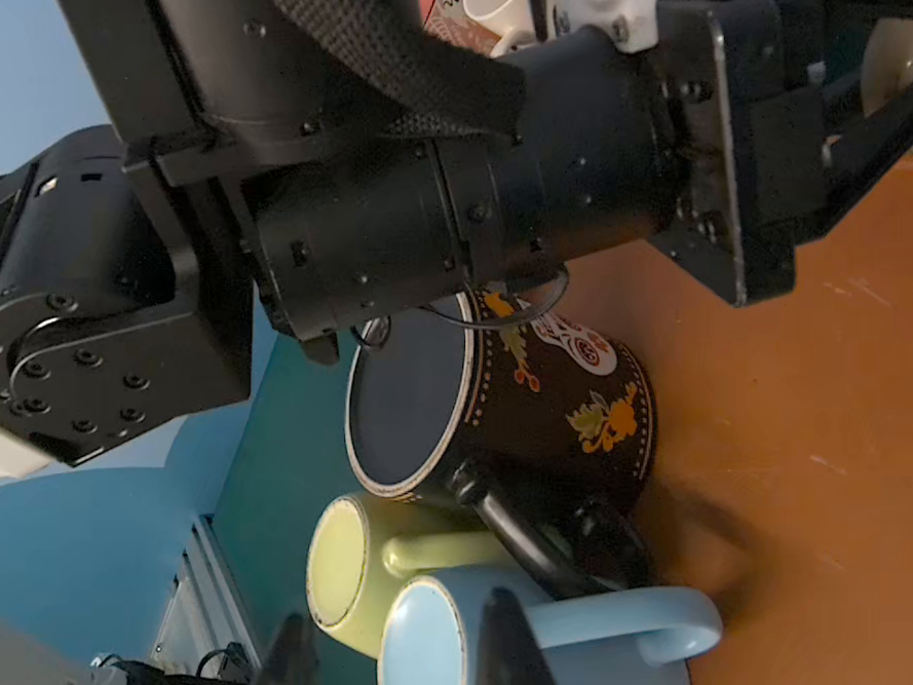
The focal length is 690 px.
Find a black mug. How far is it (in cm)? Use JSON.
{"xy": [501, 422], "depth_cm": 28.8}
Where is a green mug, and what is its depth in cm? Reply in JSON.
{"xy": [378, 538], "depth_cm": 32.3}
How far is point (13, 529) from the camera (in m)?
0.737
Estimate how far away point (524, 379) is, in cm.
29.6
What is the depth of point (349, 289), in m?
0.173
